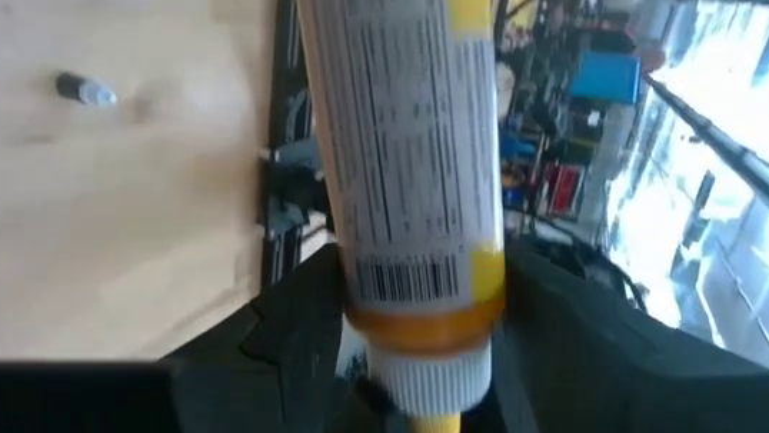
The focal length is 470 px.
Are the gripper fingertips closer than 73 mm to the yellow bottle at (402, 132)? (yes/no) Yes.
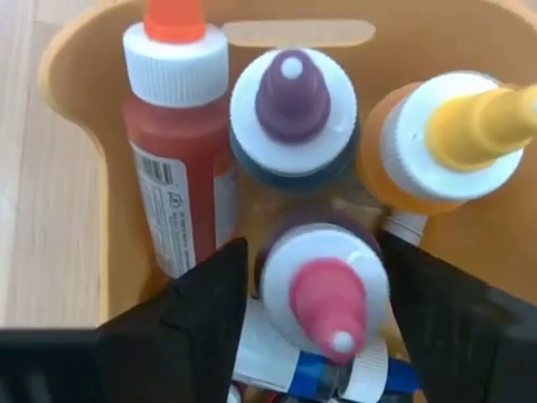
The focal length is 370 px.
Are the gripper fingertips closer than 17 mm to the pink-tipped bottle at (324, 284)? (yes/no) No.
